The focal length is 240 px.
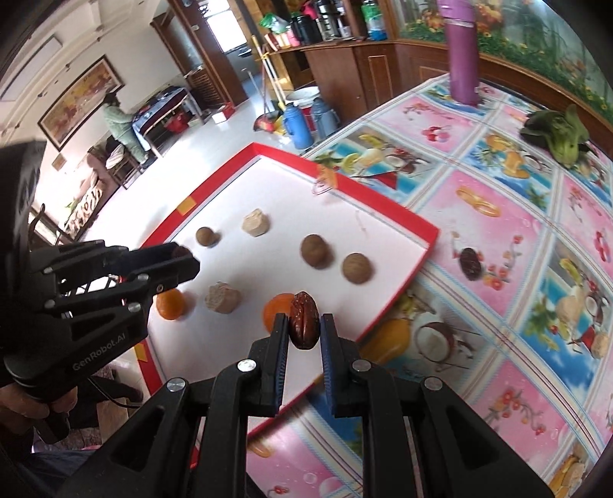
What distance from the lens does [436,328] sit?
15.2cm

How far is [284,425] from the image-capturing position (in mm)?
143

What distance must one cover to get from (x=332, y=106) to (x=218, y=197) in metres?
1.566

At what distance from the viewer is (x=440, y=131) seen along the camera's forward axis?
0.262 m

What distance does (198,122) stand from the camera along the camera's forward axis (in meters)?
3.021

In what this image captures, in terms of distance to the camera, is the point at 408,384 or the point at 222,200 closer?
the point at 408,384

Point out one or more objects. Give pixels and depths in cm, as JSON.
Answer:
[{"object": "red date", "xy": [304, 325], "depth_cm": 11.7}, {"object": "tablecloth", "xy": [498, 214], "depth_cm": 17.7}]

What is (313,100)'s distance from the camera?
131.4 centimetres

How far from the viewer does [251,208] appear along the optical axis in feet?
0.849

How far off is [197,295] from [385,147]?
0.925 ft

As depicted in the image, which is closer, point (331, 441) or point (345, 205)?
point (331, 441)

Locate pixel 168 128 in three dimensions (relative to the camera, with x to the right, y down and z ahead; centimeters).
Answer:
(-233.1, -223.2, 310.7)

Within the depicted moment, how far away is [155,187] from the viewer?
2.281m

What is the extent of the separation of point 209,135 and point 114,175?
1778 millimetres

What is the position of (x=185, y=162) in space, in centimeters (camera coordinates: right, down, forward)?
(-136.8, -111.6, 231.5)

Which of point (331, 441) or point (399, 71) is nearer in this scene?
point (331, 441)

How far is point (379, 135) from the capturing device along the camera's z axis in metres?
0.279

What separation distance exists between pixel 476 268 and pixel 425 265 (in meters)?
0.046
